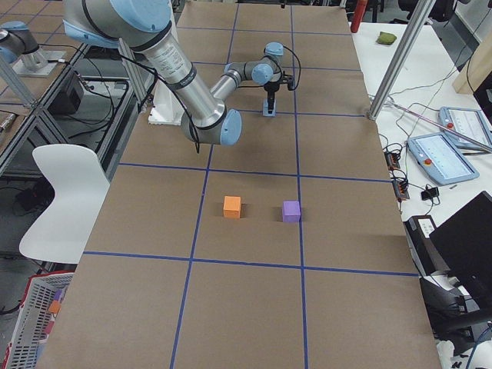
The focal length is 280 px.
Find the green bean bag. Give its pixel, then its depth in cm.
(387, 38), 201.5 cm
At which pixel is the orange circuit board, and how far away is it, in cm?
(400, 187), 127.7 cm
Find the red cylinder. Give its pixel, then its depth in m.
(359, 11), 2.012 m
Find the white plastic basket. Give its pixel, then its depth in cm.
(43, 294), 165.7 cm
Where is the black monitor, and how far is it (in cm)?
(464, 241), 86.6 cm
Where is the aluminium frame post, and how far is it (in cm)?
(421, 11), 101.4 cm
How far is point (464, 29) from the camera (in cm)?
343.7
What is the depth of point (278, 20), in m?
2.01
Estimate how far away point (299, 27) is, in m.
1.97
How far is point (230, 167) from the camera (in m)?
1.26
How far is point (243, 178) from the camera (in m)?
1.22
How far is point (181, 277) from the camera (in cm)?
98.1
